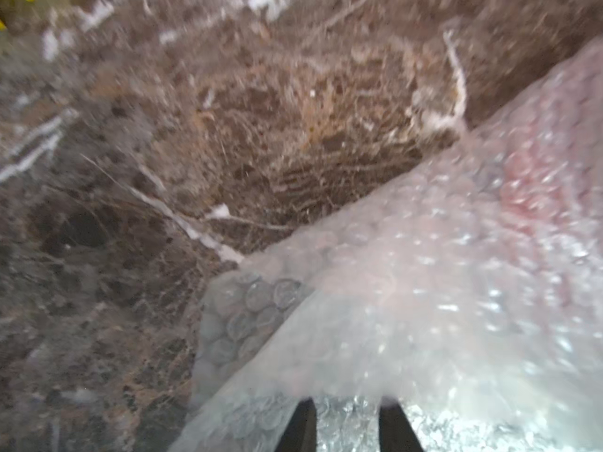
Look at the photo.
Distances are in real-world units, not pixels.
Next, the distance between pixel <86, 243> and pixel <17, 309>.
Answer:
Close to 4.3 cm.
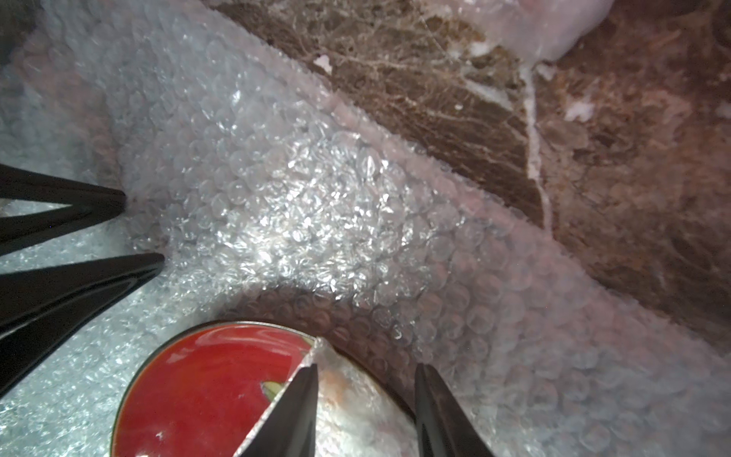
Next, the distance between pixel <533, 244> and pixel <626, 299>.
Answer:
Close to 3.6 cm.
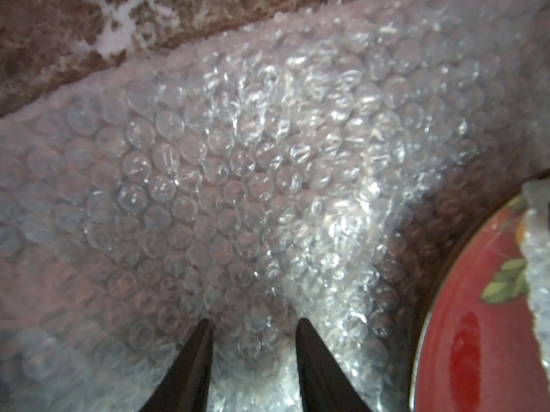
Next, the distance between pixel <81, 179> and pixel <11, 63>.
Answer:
Close to 5.0 cm.
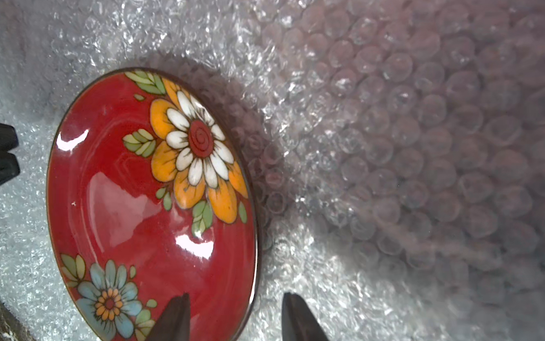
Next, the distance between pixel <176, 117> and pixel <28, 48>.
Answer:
Close to 16.8 cm.
